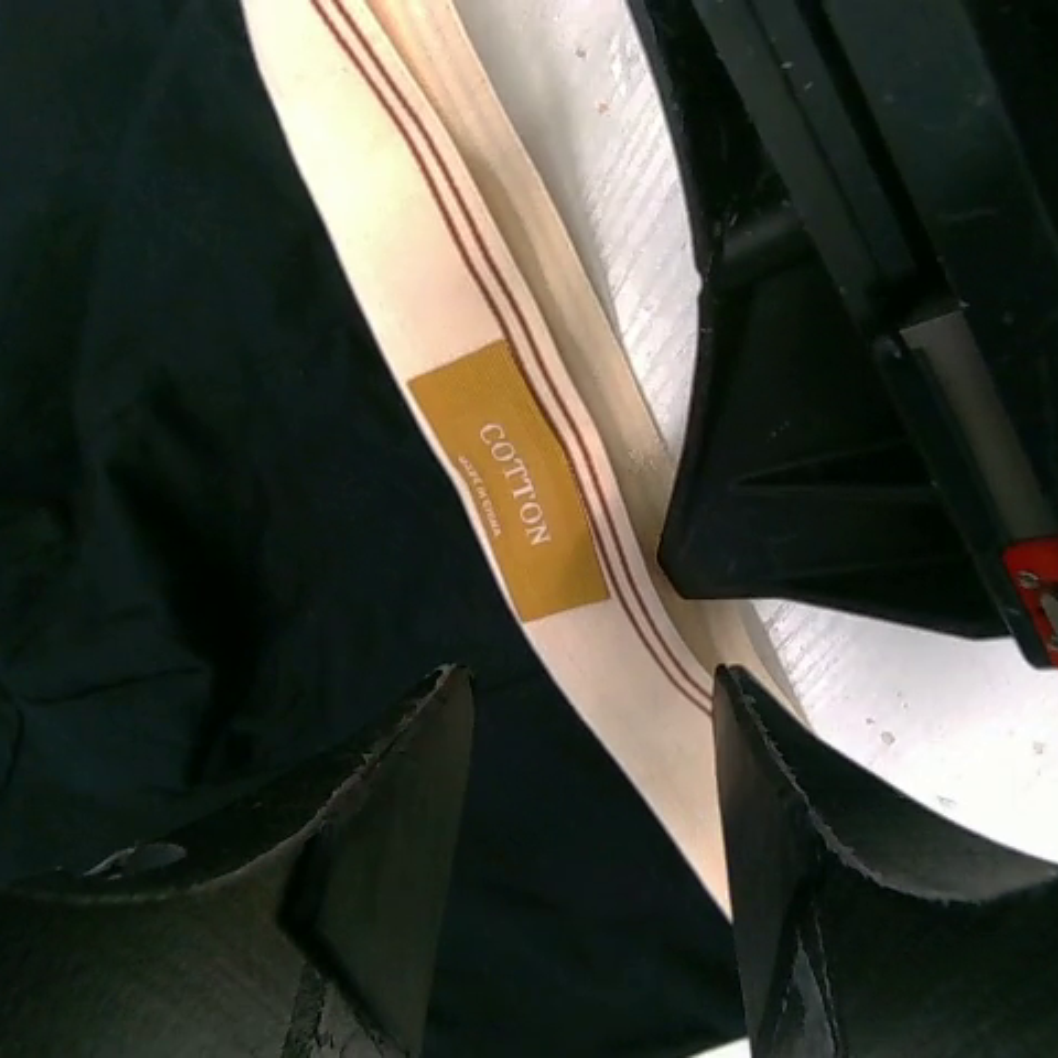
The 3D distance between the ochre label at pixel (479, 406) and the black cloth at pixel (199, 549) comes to 7.3 cm.
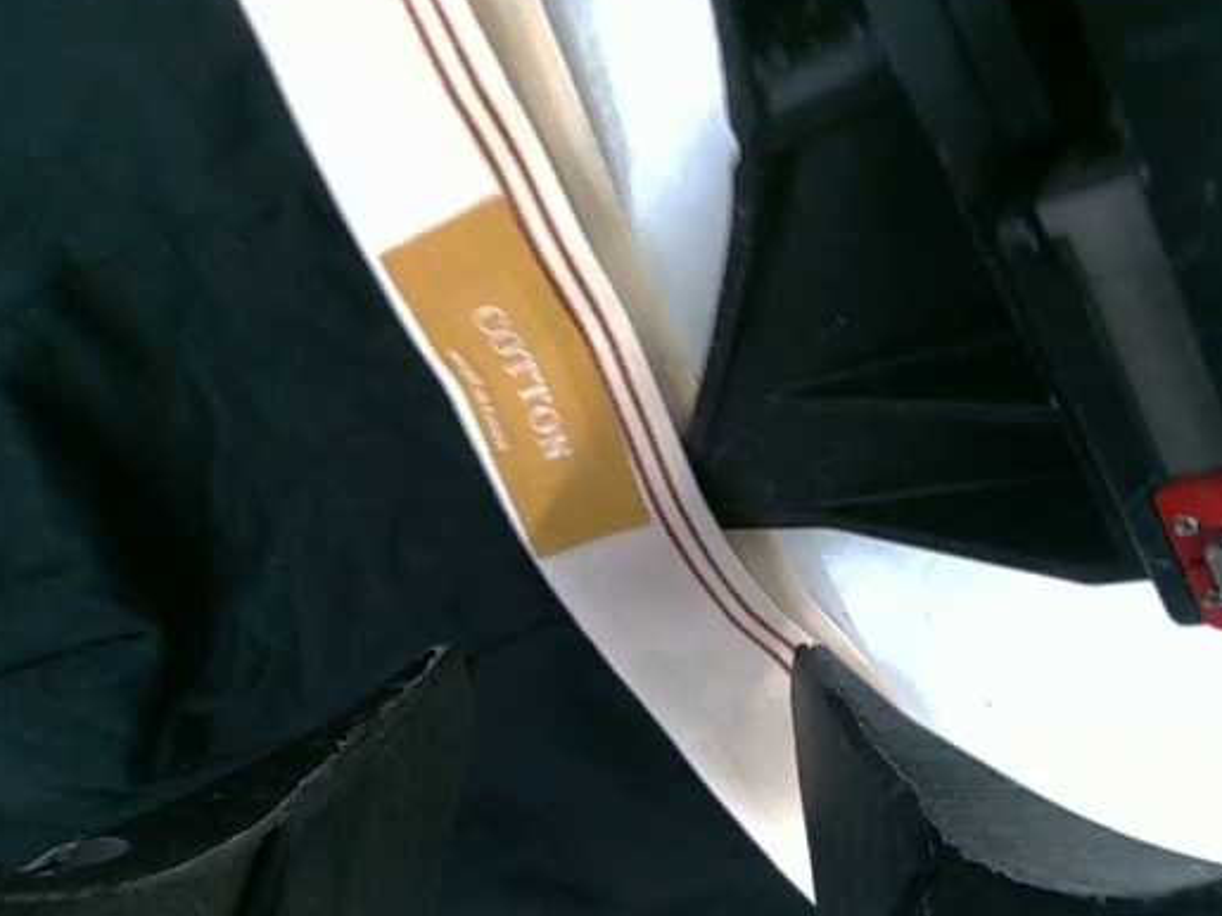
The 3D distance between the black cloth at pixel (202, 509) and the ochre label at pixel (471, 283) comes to 6.7 cm.
